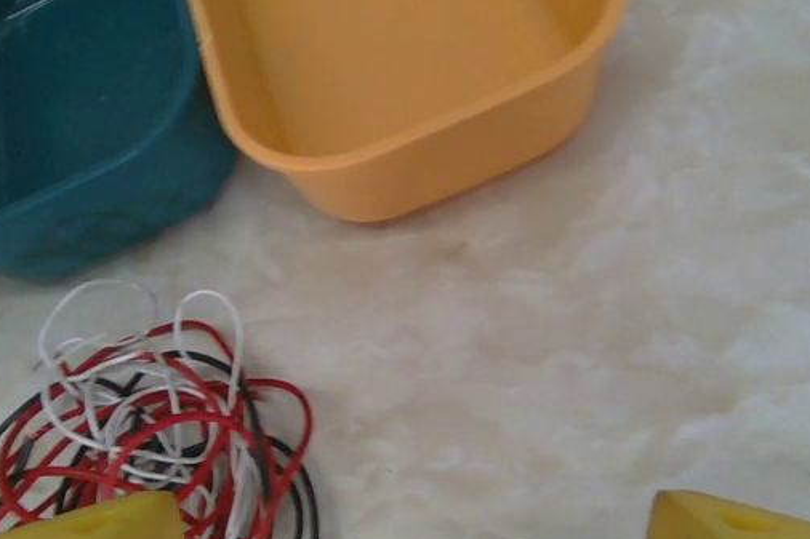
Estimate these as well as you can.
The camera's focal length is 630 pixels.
Query: Considering only the image's vertical axis, to reach the orange bin near (402, 45), which way does the teal bin near (61, 135) need to move?
Result: up
Query: To get to the teal bin near (61, 135), must the orange bin near (402, 45) move right or left in the picture?
Result: left
Query: fingertips short of the orange bin near (402, 45) after moving the gripper 0.68 m forward? Return a boolean.
Result: False
Query: Picture the gripper moving 0.1 m forward the way it points: would its fingertips end up past the teal bin near (61, 135)? Return a boolean.
Result: False
